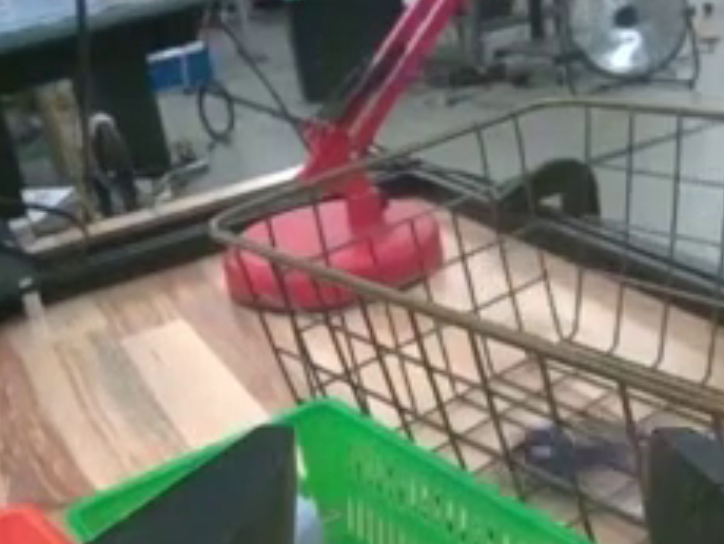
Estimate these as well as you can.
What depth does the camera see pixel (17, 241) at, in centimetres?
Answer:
In camera coordinates, pixel (17, 241) has a depth of 79.4cm.
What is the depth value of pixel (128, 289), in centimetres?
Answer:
Seen from the camera, pixel (128, 289) lies at a depth of 73.4cm.
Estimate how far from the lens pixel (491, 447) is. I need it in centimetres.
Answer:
Looking through the camera, pixel (491, 447) is about 46.1cm away.
